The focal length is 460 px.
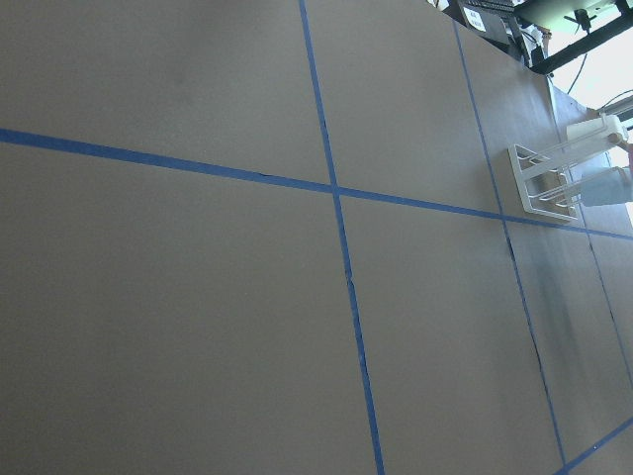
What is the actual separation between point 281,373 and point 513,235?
0.547 m

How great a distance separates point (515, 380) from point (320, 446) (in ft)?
1.238

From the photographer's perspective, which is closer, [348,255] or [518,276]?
[348,255]

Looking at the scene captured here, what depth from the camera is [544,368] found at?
2.380ft

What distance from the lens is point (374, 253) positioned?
1.741 ft

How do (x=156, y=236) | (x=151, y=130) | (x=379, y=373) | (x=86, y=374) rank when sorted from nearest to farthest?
(x=86, y=374), (x=156, y=236), (x=151, y=130), (x=379, y=373)

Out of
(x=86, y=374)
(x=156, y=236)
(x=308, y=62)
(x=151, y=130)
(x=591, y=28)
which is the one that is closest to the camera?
(x=86, y=374)

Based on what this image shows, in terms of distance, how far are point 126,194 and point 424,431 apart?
0.390 metres

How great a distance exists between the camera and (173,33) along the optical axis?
1.410 feet

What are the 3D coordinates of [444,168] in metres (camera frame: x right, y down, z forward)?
(0.192, -0.108, 0.694)

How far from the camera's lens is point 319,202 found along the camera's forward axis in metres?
0.496

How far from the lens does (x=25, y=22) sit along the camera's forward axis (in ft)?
1.120

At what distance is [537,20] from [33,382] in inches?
50.28

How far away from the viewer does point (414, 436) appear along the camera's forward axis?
491 millimetres

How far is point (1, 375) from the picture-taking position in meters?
0.274

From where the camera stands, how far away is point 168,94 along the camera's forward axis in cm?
40.8

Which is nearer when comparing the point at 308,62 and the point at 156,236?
the point at 156,236

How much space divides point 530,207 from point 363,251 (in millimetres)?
480

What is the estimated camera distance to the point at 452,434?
53.3cm

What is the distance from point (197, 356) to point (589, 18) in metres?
1.363

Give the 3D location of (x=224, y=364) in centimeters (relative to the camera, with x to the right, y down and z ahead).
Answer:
(-7.5, 10.0, 37.1)

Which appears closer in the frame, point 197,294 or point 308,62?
point 197,294

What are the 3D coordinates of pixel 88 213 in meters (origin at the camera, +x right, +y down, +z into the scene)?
(-0.166, -0.020, 0.334)
